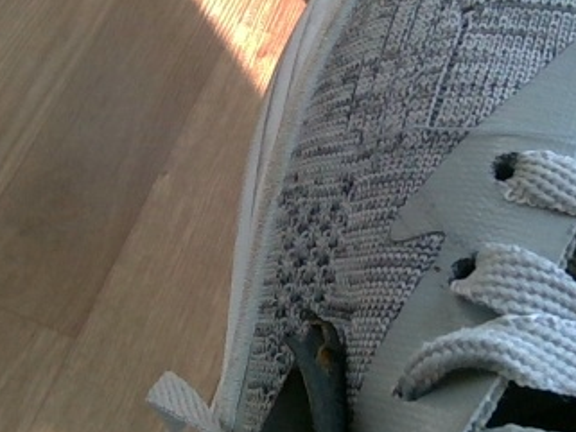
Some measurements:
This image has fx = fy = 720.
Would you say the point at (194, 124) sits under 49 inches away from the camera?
yes
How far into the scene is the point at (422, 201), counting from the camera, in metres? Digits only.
0.089
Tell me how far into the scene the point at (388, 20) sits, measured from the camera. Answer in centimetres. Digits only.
10.6
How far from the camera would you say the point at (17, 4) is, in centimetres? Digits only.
60.4
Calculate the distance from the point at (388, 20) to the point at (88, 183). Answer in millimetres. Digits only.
465
